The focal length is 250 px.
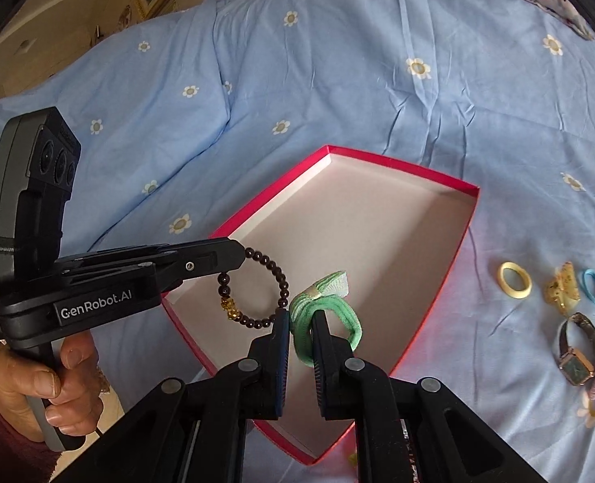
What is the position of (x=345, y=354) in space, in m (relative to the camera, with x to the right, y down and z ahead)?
(0.018, 0.043, 0.088)

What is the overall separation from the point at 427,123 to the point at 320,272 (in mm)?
345

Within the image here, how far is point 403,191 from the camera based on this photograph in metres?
0.269

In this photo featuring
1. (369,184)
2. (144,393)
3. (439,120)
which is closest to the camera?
(144,393)

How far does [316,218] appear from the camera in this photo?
27.6 cm

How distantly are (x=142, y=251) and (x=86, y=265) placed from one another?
4.4 centimetres

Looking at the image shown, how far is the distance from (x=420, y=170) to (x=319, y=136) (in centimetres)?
25.9

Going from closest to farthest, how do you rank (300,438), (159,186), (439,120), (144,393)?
(300,438) → (144,393) → (439,120) → (159,186)

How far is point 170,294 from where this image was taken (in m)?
0.234

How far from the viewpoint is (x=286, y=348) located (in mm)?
92

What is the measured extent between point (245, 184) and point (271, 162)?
0.067 metres

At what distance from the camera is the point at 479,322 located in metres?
0.148

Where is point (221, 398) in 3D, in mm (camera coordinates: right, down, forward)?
(-22, 46, 60)

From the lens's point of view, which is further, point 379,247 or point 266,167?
point 266,167

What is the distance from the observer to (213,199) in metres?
0.416

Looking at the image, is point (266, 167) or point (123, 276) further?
point (266, 167)

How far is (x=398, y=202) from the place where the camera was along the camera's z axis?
0.260 m

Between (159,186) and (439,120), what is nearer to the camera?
(439,120)

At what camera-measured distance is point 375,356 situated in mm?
158

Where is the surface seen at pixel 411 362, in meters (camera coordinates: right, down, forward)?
(0.080, 0.084, 0.148)

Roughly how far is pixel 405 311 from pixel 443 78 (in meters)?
0.416

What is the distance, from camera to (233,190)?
409mm

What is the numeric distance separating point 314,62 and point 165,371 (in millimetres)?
606
